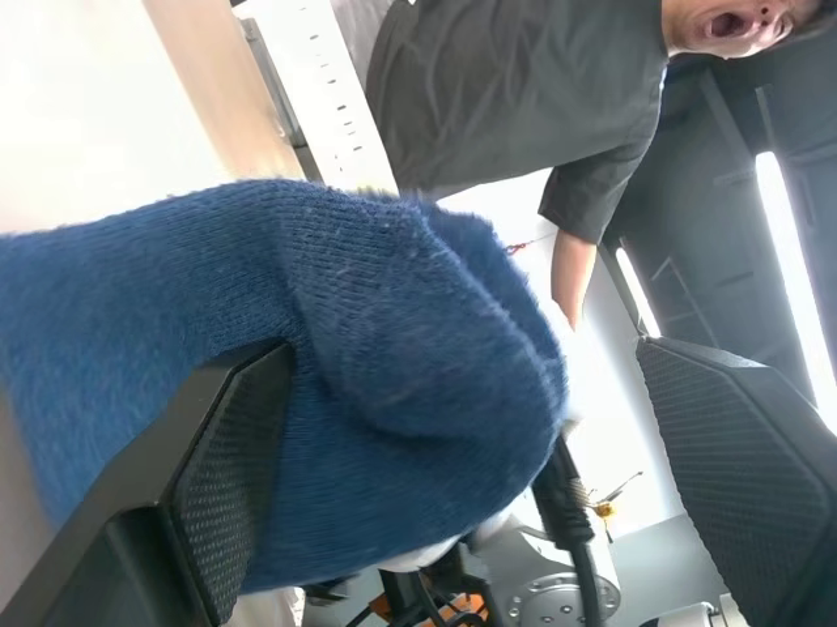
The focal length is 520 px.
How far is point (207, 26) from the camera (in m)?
0.404
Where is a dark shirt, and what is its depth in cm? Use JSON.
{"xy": [522, 92], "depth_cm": 82.7}
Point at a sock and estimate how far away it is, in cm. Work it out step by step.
Location: (327, 393)
Edge pixels: (239, 182), (329, 577)
Size in the image = √((329 - 239)² + (577 - 182)²) = 405 px
Physical size ≈ 7.8 cm
Depth = focal length · physical size / size in the image = 520 · 7.8 / 405 = 10.0 cm
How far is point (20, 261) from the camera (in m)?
0.097
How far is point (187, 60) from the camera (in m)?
0.320
